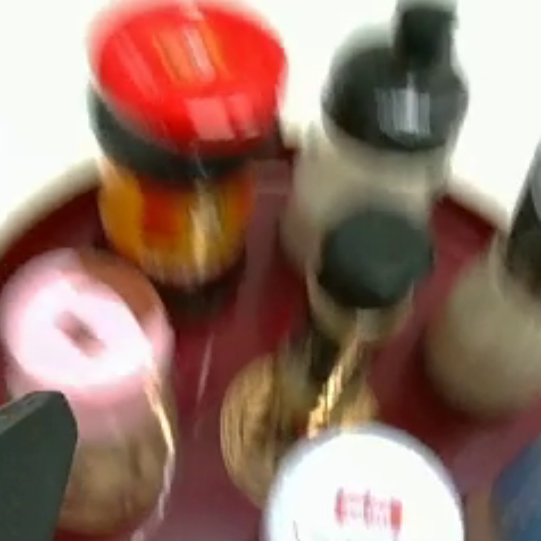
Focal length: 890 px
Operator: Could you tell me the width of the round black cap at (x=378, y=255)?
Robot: about 38mm
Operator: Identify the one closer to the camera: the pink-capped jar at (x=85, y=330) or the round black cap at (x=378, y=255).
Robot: the pink-capped jar
